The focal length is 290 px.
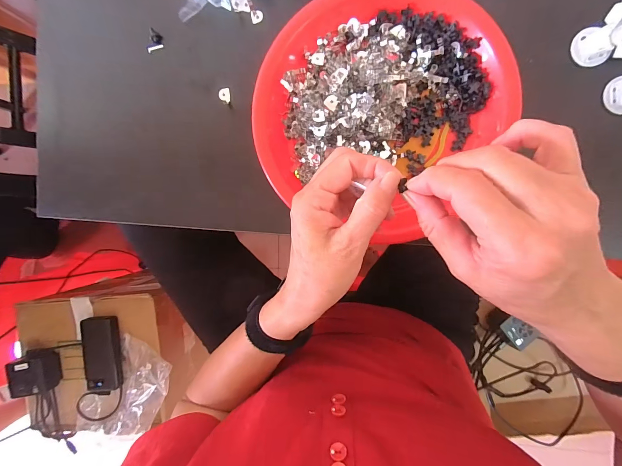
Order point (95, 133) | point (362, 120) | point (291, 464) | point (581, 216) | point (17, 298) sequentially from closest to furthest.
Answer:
point (581, 216) < point (291, 464) < point (362, 120) < point (95, 133) < point (17, 298)

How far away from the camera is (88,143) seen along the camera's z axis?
32.0cm

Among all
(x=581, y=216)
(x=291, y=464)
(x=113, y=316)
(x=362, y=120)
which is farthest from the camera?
(x=113, y=316)

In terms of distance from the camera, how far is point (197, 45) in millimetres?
315

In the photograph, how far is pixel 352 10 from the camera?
0.274m

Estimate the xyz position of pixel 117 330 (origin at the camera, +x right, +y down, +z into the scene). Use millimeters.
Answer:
(-412, 207, 624)

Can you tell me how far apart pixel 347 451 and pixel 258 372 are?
107mm

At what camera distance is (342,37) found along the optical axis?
11.05 inches

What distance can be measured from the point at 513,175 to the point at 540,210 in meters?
0.020

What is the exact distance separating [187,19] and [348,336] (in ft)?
1.277

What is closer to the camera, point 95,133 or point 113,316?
point 95,133

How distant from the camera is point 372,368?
30.2 centimetres

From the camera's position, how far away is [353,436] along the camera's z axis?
0.230 meters

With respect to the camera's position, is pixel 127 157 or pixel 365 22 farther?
pixel 127 157

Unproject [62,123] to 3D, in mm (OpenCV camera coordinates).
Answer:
(-272, -120, 320)

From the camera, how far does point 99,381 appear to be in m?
0.613

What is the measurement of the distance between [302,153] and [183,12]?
0.188 meters

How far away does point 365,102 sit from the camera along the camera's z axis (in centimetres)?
26.7

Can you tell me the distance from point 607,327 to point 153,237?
40.9 cm

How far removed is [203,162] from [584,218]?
0.319 m

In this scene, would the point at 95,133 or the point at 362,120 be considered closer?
the point at 362,120

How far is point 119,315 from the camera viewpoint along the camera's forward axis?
0.627m

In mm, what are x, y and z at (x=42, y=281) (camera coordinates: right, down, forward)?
(-699, 127, 762)
